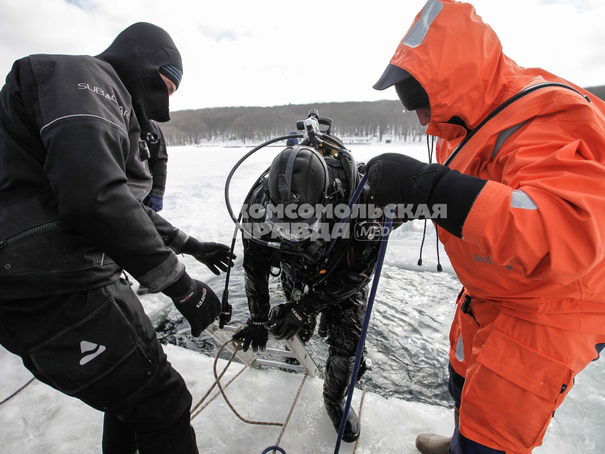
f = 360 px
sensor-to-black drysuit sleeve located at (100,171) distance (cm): 73.2
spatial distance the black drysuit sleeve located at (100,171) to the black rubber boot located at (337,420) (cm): 113.7
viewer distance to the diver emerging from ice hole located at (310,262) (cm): 124.8
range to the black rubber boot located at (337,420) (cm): 130.7
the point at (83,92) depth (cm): 75.6
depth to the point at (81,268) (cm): 81.9
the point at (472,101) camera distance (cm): 81.8
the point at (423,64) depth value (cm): 81.3
